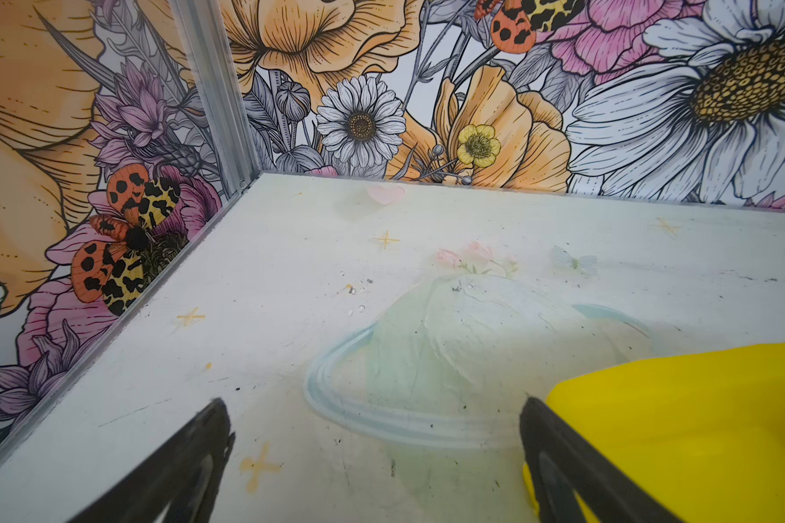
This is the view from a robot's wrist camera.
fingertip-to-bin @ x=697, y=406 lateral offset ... right by 16.2 cm
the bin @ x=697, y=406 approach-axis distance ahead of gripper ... 3.7 cm
